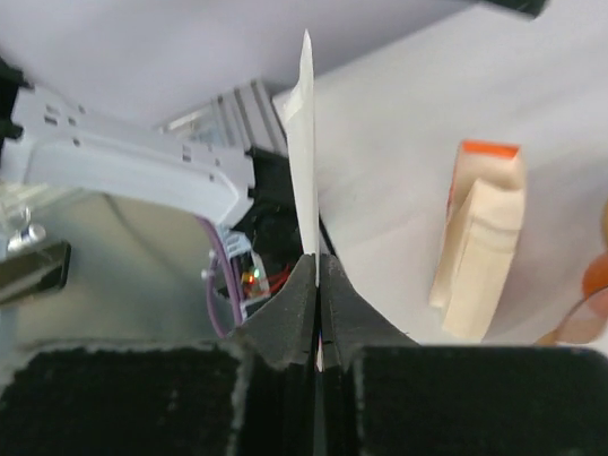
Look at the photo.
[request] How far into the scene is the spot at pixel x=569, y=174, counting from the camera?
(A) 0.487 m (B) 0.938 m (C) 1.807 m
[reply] (A) 0.487 m
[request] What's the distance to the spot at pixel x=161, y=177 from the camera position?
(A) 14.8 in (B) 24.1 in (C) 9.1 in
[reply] (A) 14.8 in
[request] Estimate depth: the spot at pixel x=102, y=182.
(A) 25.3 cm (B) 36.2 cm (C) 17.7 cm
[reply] (B) 36.2 cm
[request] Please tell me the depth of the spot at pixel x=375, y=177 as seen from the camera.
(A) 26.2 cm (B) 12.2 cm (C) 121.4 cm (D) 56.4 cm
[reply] (D) 56.4 cm
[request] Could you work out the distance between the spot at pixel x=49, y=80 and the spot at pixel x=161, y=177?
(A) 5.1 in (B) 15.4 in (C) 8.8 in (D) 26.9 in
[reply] (B) 15.4 in
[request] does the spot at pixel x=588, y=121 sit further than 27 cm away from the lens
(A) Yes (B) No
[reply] (A) Yes
